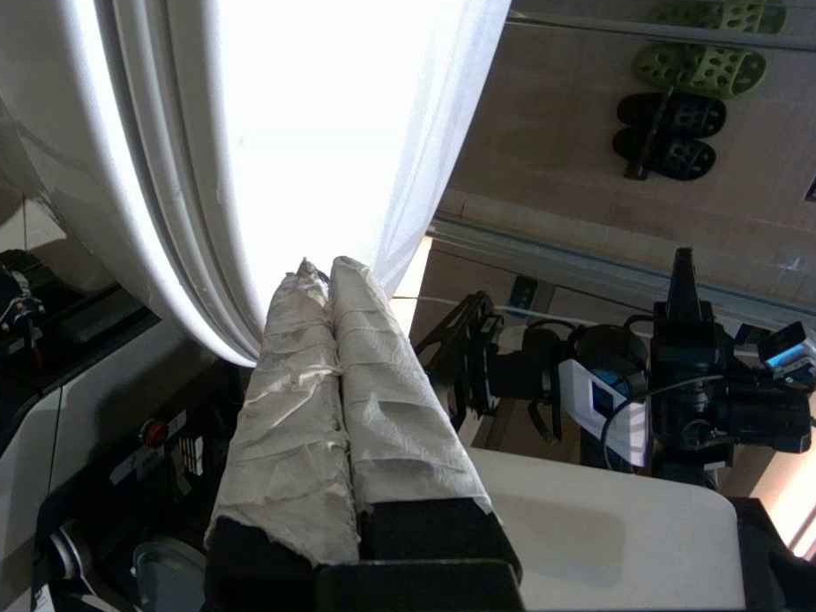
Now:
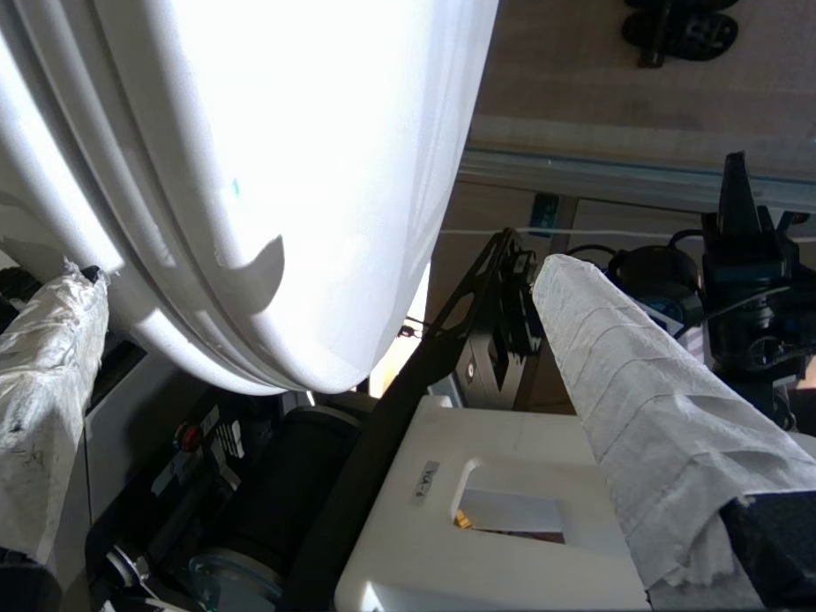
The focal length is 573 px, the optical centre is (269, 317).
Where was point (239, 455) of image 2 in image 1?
[197, 473]
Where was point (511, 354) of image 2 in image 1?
[469, 409]
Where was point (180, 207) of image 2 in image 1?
[191, 149]
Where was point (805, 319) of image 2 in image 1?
[736, 409]
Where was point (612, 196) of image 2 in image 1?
[587, 287]
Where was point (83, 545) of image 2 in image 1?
[36, 512]
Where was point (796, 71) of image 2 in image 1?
[763, 204]
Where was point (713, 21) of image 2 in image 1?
[693, 147]
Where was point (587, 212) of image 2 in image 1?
[562, 300]
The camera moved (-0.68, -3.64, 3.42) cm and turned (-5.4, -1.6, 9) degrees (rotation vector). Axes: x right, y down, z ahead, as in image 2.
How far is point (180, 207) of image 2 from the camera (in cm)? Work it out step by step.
In image 1: (191, 149)
Lens distortion: small
With the camera's turn undone = (191, 149) rotated by (5.4, 1.6, -9) degrees = (175, 103)
Parallax in y = 103 − 207 = -104 px
Pixels from centre = 103 − 317 = -214 px
Depth = (focal length × move down − pixels from centre × move ahead) ÷ parallax = (573 × (-3.64) − (-214) × 3.42) ÷ (-104) = (-2085.72 − (-731.88)) ÷ (-104) = -1353.84 ÷ (-104) = 13.0 cm
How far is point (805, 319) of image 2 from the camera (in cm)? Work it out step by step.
In image 1: (736, 409)
Lens distortion: too large to triangulate
Depth ≈ 49.3 cm
